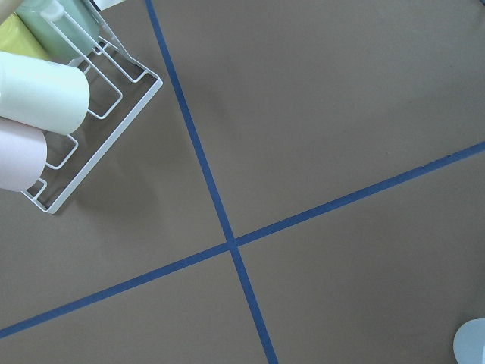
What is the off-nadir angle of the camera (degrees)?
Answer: 18
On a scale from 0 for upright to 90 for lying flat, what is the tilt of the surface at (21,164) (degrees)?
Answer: 30
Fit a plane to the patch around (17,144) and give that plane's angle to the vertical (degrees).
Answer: 31
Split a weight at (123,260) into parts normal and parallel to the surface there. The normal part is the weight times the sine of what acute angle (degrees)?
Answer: 90
